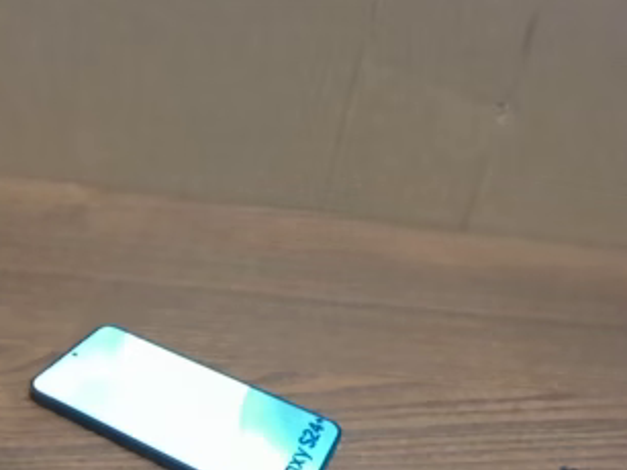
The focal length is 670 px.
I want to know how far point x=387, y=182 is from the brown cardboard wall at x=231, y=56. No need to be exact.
190 millimeters
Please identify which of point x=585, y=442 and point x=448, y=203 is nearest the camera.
point x=585, y=442
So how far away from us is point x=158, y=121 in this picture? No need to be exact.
588 millimeters
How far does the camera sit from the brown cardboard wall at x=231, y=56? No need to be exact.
578 millimeters
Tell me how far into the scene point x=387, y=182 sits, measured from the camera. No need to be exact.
654 millimeters
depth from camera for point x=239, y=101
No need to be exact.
595 millimeters
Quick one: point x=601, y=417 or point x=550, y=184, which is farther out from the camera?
point x=550, y=184
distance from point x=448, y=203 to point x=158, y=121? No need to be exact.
292 millimeters
